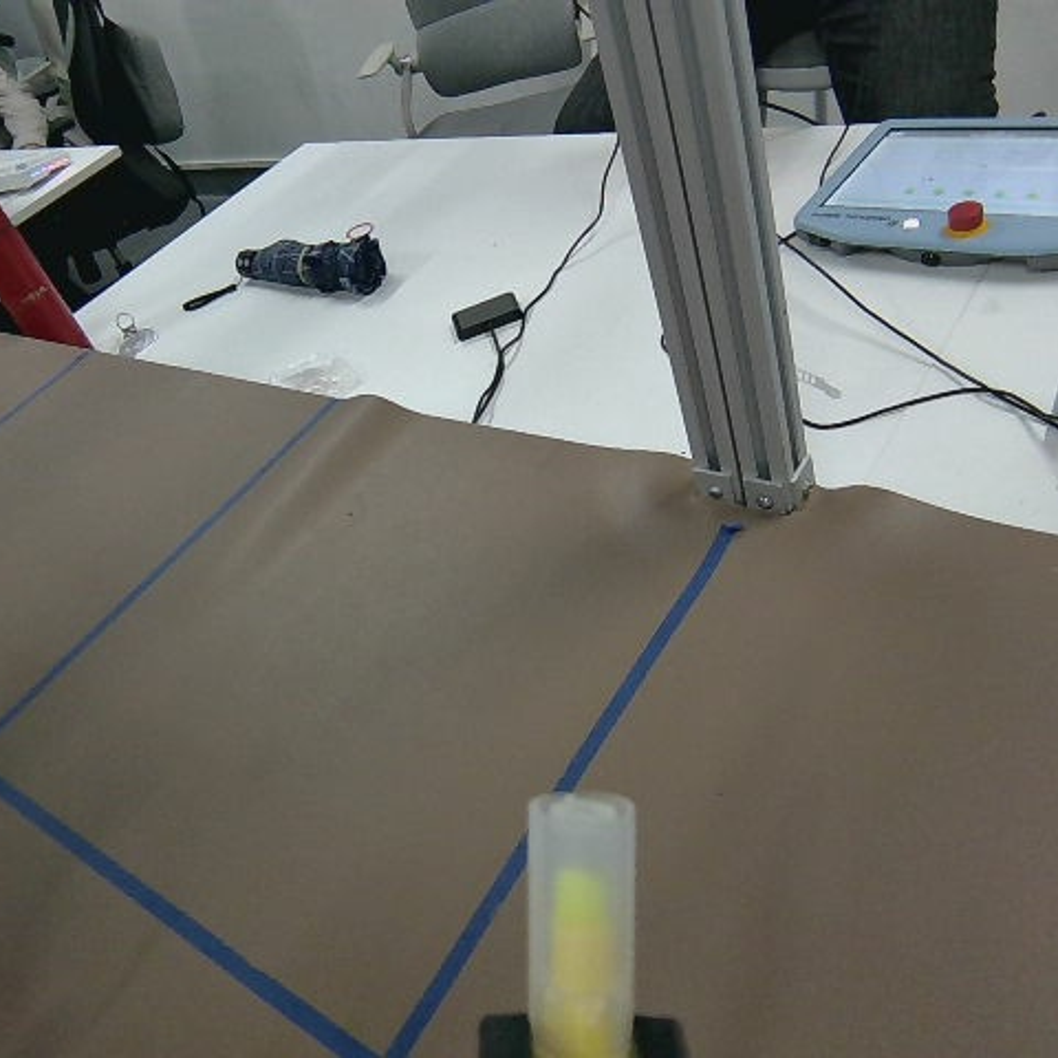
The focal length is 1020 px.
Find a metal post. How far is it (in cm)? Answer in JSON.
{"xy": [677, 60], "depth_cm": 44.9}
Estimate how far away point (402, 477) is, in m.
0.766
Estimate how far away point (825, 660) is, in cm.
53.0
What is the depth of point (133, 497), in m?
0.867
